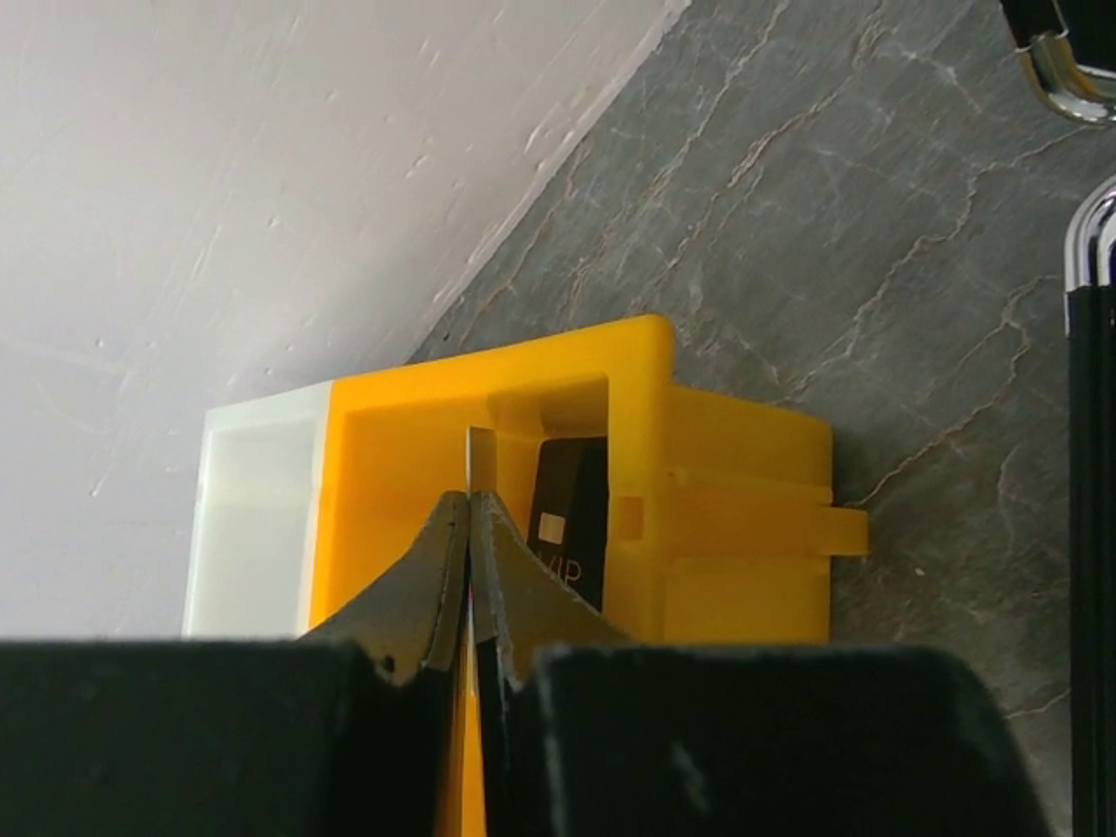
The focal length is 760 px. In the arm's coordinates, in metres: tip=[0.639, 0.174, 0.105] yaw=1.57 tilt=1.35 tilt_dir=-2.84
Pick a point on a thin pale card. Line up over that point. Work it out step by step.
Thin pale card: pixel (478, 457)
Where the gripper would land: (731, 545)
Offset right in the picture ≈ -0.002 m
Offset up in the picture ≈ 0.011 m
Picture right, in the arm's axes = (cos(yaw), sin(yaw)) = (cos(1.57), sin(1.57)) = (0.001, 1.000)
Picture up, in the arm's axes = (-sin(yaw), cos(yaw)) = (-1.000, 0.001)
Move = offset right × picture right + offset up × picture up = -0.002 × (0.001, 1.000) + 0.011 × (-1.000, 0.001) = (-0.011, -0.002) m
New position = tip + move = (0.639, 0.174) + (-0.011, -0.002) = (0.628, 0.172) m
Distance to move = √((-0.011)² + (-0.002)²) = 0.011 m
Already lined up (within 0.02 m)? 0.011 < 0.02, so yes
